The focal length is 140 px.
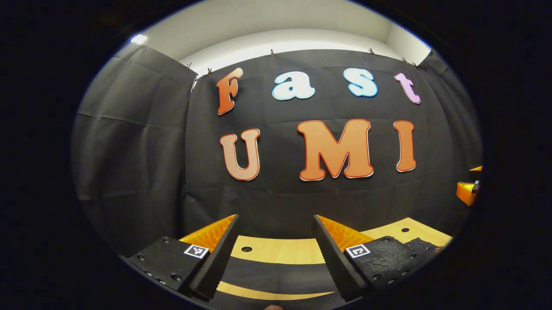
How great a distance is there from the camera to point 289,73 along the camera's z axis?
2.343 feet

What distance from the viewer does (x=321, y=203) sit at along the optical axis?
611 millimetres

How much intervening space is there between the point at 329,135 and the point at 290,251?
0.628 m

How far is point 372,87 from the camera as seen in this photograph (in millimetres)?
506

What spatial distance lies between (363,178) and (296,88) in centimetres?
63.9

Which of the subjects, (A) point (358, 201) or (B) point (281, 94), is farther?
(B) point (281, 94)

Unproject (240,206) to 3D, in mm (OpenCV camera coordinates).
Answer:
(-210, 332, 763)

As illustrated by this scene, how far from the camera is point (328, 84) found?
61.7cm

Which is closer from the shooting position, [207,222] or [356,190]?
[356,190]

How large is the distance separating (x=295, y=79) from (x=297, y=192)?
28.62 inches

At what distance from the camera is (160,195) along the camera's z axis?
0.607 m

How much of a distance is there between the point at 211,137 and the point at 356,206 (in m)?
0.960

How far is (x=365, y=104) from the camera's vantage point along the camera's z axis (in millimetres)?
523

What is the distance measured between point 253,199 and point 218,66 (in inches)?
56.79

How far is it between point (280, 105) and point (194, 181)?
83.3 cm

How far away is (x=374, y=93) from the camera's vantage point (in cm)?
50.1

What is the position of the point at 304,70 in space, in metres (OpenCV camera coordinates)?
(0.179, -0.613, 0.683)

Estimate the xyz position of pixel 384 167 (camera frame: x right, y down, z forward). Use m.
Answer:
(0.482, 0.052, 0.473)

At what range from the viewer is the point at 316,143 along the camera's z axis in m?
0.626

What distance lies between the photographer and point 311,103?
2.127 ft
